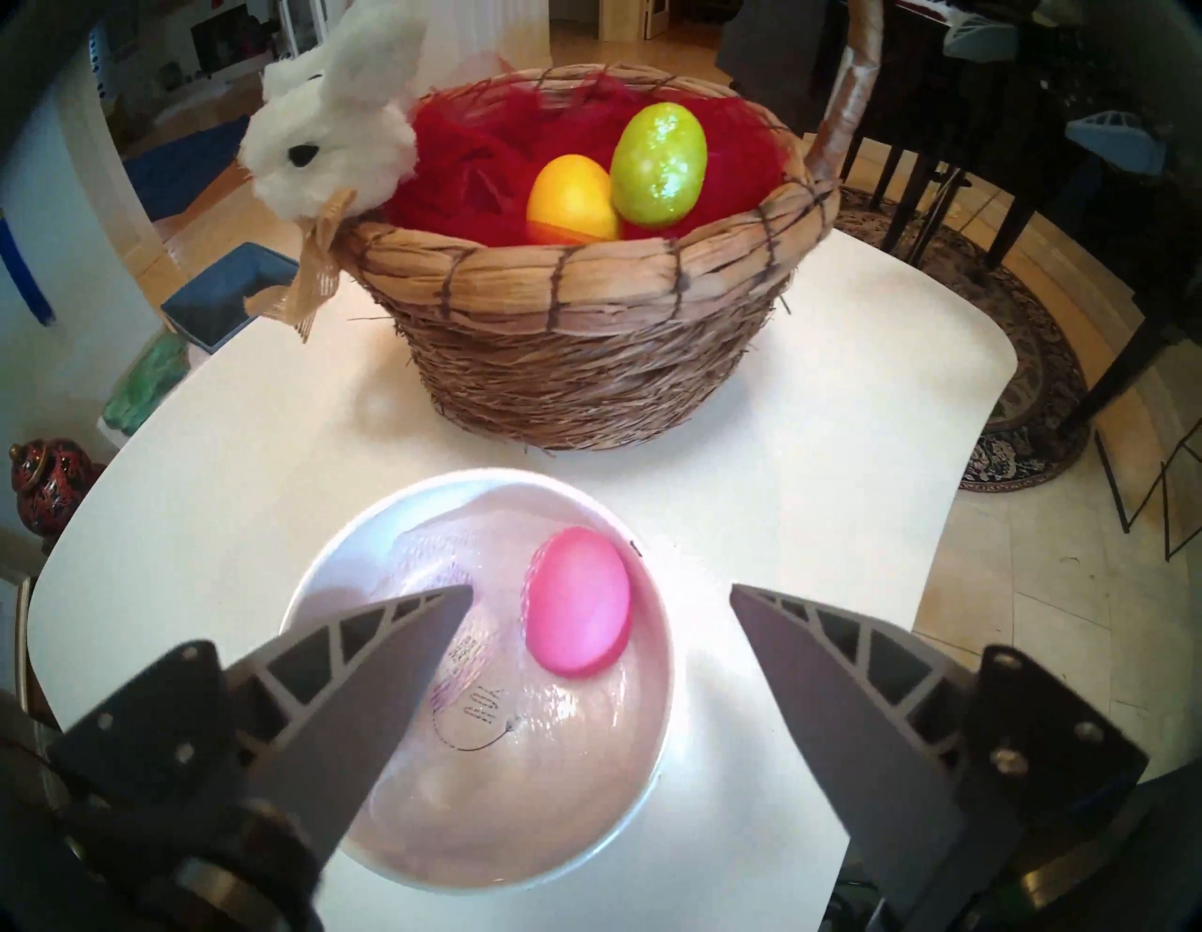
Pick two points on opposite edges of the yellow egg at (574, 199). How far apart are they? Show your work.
True size: about 3.2 cm
Opposite edges: (528, 199), (610, 199)
Size in the image = 610 - 528 = 82 px
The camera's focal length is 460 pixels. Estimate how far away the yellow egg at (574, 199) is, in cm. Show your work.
Distance = focal length * true size / size in the image = 460 * 3.2 / 82 = 18.0 cm
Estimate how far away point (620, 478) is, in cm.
24.0
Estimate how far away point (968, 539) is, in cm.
106.1
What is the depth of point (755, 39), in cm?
98.3
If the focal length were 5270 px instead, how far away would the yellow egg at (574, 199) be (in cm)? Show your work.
Distance = focal length * true size / size in the image = 5270 * 3.2 / 82 = 205.7 cm
